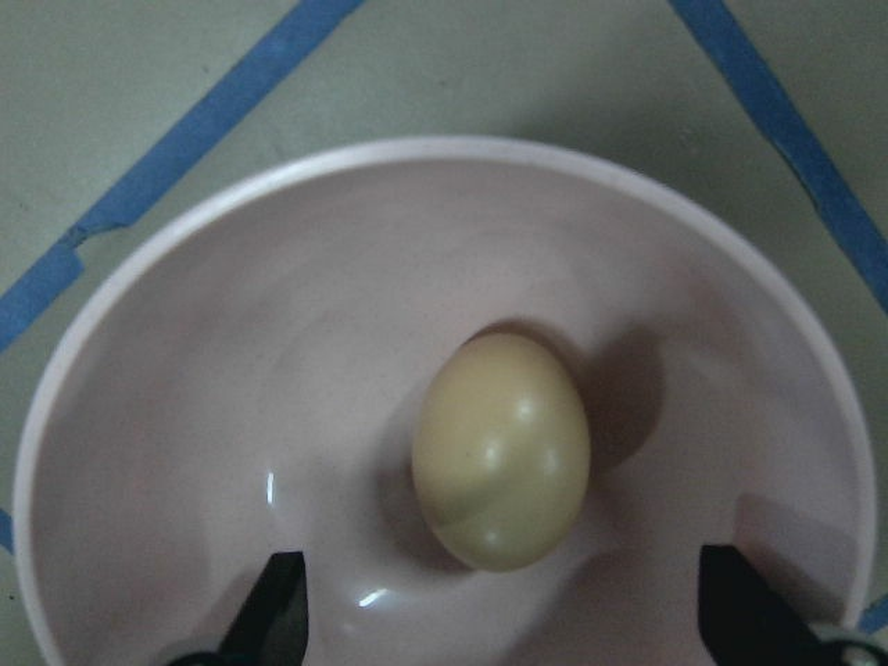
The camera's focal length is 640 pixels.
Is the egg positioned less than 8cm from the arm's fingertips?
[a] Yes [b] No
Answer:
a
